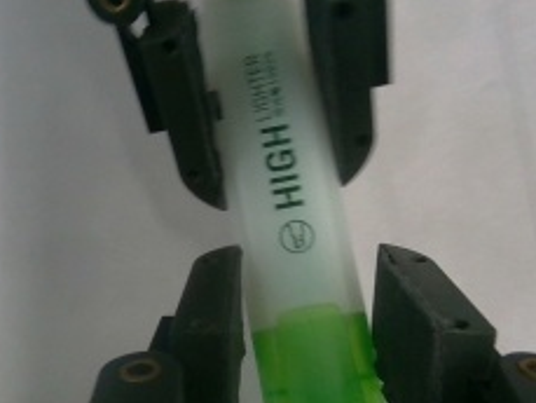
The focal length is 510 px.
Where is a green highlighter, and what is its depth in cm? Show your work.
Pixel: (321, 385)
Edge pixels: (247, 265), (350, 246)
Apparent size = sqrt((350 - 247)**2 + (265 - 246)**2) = 105 px
Physical size ~ 1.8 cm
Distance from the camera = focal length * physical size / apparent size = 510 * 1.8 / 105 = 8.7 cm
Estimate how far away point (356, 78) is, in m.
0.10
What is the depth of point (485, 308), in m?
0.14
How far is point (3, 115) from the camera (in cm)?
15.5
